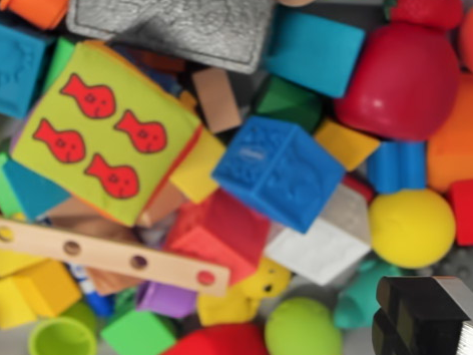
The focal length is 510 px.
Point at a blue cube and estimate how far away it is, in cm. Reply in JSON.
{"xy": [275, 167], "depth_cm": 31.4}
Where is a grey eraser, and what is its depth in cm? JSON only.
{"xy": [199, 18], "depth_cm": 31.0}
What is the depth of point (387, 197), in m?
0.380
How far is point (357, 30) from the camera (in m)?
0.319
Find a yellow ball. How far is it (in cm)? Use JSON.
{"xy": [413, 226], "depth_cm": 36.5}
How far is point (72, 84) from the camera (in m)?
0.267
